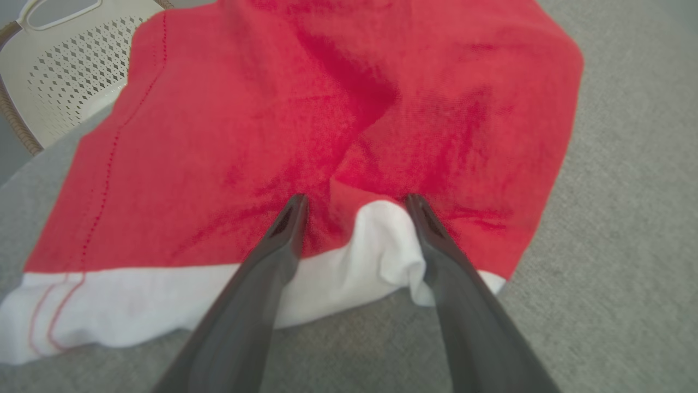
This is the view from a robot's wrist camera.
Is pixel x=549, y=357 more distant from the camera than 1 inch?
Yep
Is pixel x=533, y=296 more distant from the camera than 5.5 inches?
Nope
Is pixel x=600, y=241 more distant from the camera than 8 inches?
Nope
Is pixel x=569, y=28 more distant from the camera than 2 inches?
Yep
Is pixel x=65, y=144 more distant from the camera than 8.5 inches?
Nope
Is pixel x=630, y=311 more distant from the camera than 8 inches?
Nope
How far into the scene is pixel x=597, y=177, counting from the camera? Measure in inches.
3.9
